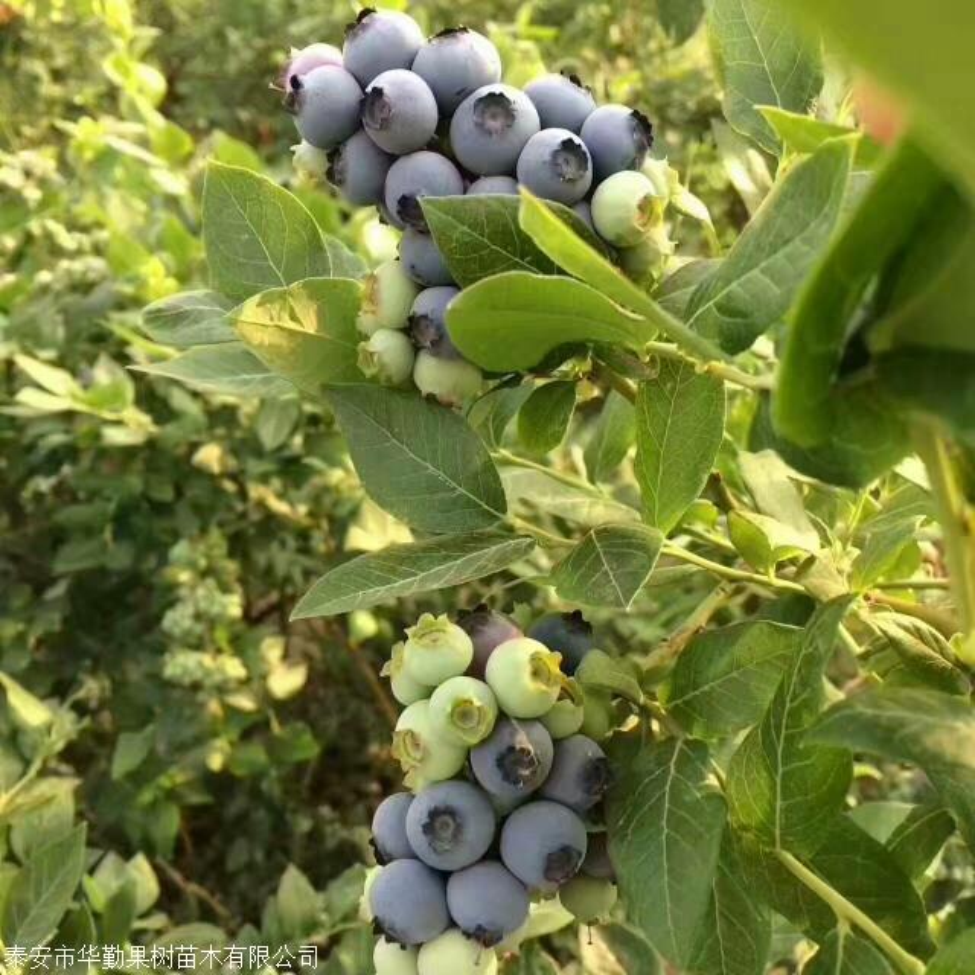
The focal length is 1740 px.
The blueberry at (451, 824) width?
Around 0.6 inches, I'd say.
What's the grasp width for the unripe green blueberry at (424, 750)?
Around 0.6 inches across.
How wide is the blueberry cluster at (451, 150), so I know how far to open the claw?
It measures about 2.5 inches.
